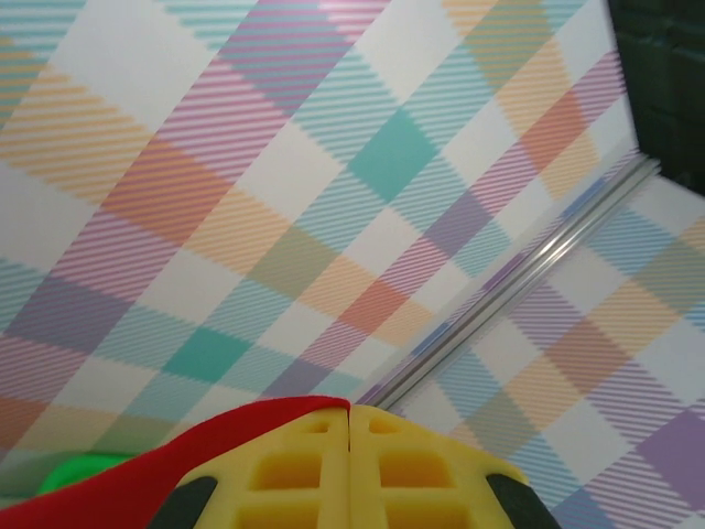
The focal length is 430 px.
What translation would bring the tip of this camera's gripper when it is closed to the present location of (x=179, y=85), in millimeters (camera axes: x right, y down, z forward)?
(-140, -186, 265)

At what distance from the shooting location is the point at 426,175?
0.535 m

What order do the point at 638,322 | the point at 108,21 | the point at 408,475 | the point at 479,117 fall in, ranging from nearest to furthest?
the point at 408,475
the point at 108,21
the point at 479,117
the point at 638,322

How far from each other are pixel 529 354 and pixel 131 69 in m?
0.675

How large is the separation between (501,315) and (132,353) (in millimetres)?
584

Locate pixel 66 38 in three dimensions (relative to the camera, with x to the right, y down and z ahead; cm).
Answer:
(-20.2, -16.4, 30.9)

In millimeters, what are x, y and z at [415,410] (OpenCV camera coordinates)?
(130, 270, 806)

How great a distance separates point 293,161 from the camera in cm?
44.7

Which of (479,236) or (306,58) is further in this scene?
(479,236)

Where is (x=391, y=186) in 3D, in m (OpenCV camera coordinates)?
(0.055, -0.095, 0.522)

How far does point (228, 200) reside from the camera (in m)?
0.444

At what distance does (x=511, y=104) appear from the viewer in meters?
0.519

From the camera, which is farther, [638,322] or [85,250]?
[638,322]

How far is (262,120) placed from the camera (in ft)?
1.333

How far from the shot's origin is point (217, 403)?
64.5 cm

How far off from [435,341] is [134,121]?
0.605 metres

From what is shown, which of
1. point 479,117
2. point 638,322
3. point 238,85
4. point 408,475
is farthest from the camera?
point 638,322

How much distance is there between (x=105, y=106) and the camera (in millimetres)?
345

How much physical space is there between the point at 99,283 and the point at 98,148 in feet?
0.486

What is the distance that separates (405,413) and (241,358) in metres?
0.365

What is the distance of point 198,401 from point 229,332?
141mm

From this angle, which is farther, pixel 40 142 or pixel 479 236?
pixel 479 236

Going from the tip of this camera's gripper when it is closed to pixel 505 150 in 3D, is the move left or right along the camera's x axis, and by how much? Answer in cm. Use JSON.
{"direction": "right", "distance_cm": 20.7}

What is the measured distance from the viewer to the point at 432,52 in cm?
43.3

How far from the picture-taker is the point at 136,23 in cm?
32.0

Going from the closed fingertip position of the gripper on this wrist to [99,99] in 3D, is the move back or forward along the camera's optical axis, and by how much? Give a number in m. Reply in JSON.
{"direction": "forward", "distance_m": 0.248}

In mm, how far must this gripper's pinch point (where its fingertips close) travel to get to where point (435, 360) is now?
726
